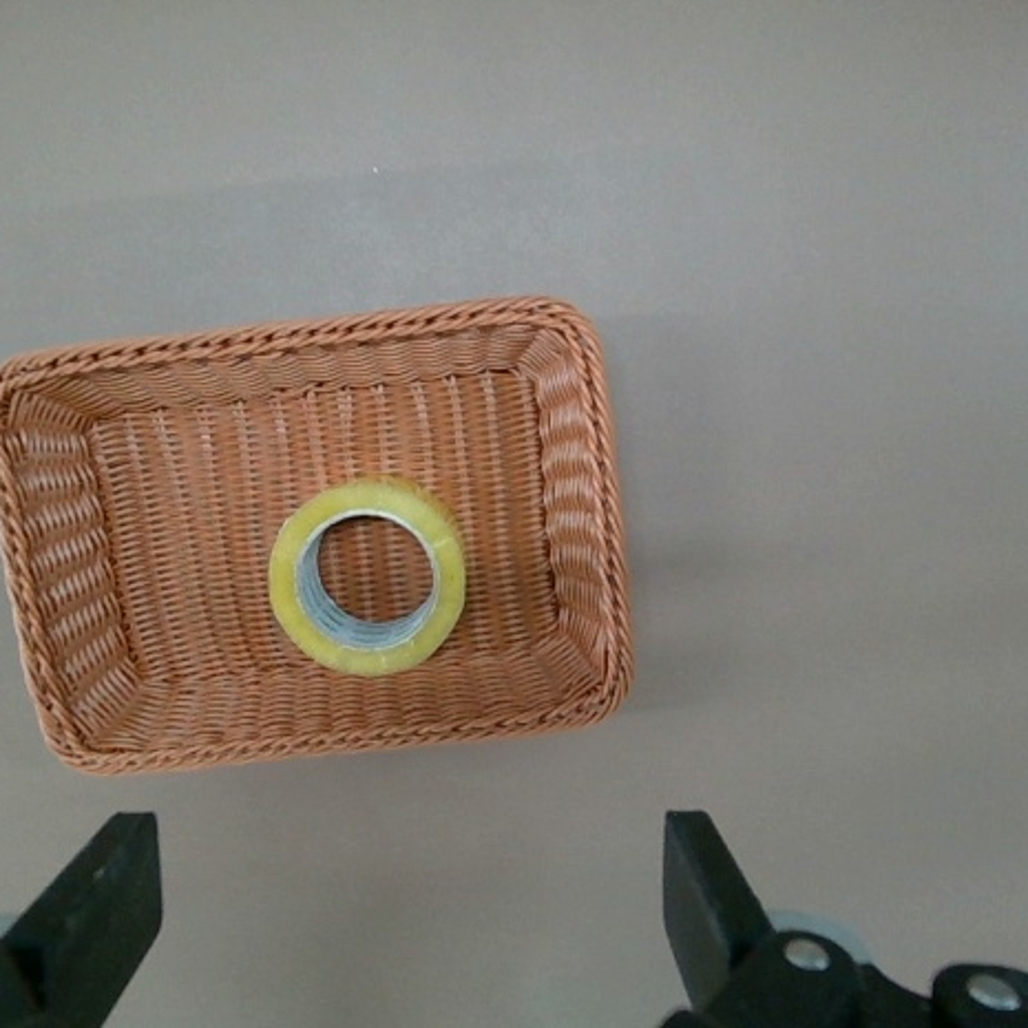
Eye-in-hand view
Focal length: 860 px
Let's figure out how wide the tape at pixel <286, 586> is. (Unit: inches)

4.3 in

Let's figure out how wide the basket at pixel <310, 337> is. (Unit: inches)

9.4 in

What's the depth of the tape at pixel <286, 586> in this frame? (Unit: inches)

18.9 in

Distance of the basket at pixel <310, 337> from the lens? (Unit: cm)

46.2 cm

